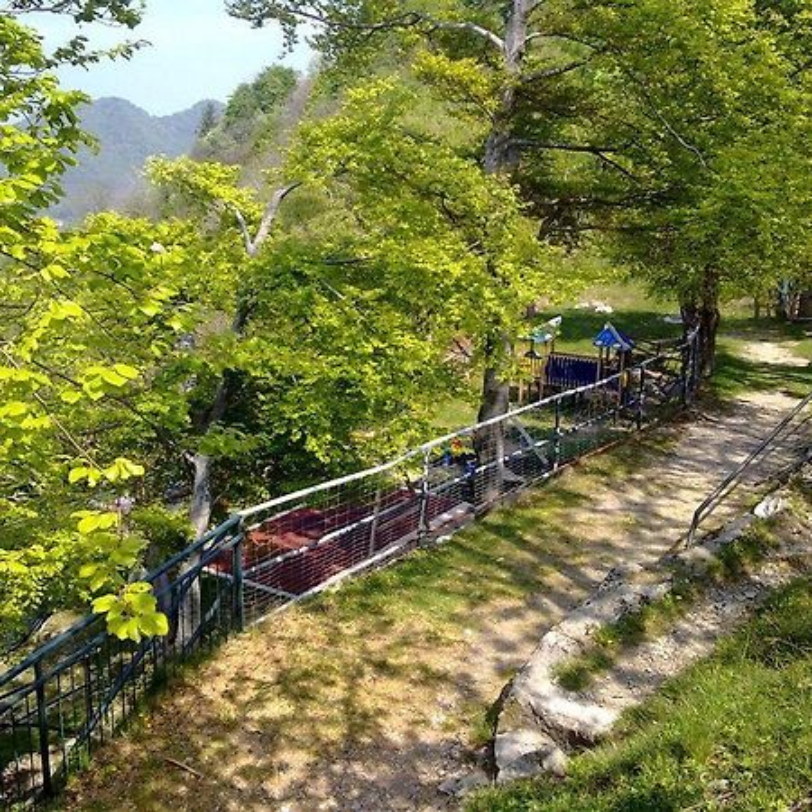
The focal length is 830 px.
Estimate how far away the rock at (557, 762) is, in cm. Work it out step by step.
Opposite edges: (555, 747), (555, 776)
True size ≈ 18.5 cm
Size in pixels = 776 - 747 = 29 px
Depth = focal length * true size / size in pixels = 830 * 18.5 / 29 = 529.5 cm
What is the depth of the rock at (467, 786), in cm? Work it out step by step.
Opposite edges: (438, 791), (488, 775)
True size ≈ 37.5 cm
Size in pixels = sqrt((488 - 438)^2 + (791 - 775)^2) = 52 px
Depth = focal length * true size / size in pixels = 830 * 37.5 / 52 = 598.6 cm
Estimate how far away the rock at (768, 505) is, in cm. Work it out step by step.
Opposite edges: (754, 516), (783, 498)
True size ≈ 36.6 cm
Size in pixels = sqrt((783 - 754)^2 + (516 - 498)^2) = 34 px
Depth = focal length * true size / size in pixels = 830 * 36.6 / 34 = 893.5 cm
